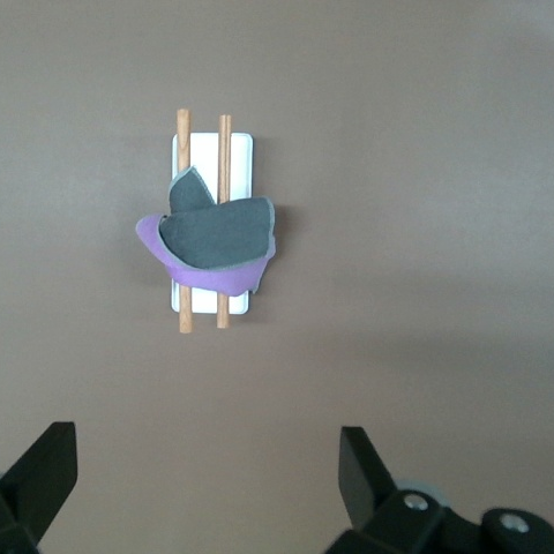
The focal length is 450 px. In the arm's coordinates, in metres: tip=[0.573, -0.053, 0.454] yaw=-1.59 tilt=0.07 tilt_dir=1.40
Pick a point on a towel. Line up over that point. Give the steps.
Towel: at (217, 237)
Spot straight below the gripper: (253, 301)
Error right in the picture: about -0.034 m
Error up in the picture: about 0.085 m
Picture right, in the arm's axes = (cos(yaw), sin(yaw)) = (cos(-1.59), sin(-1.59)) = (-0.019, -1.000)
Picture up, in the arm's axes = (-sin(yaw), cos(yaw)) = (1.000, -0.019)
Move = error right * picture right + error up * picture up = -0.034 * (-0.019, -1.000) + 0.085 * (1.000, -0.019) = (0.086, 0.032) m
New position = tip + move = (0.573, -0.053) + (0.086, 0.032) = (0.659, -0.021) m
Length of the move = sqrt(0.086^2 + 0.032^2) = 0.092 m
Lined up before the move (within 0.02 m)? 0.092 >= 0.02, so no
